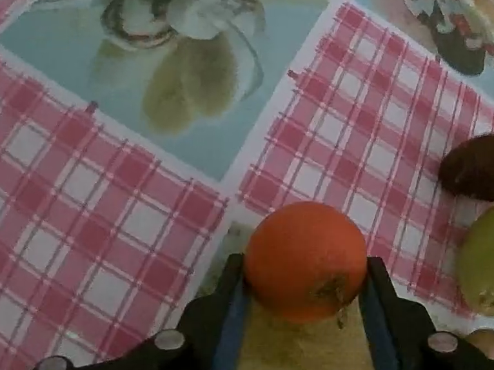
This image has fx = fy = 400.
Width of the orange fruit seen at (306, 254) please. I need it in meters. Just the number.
0.03
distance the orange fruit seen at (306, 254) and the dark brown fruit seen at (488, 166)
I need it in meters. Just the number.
0.11
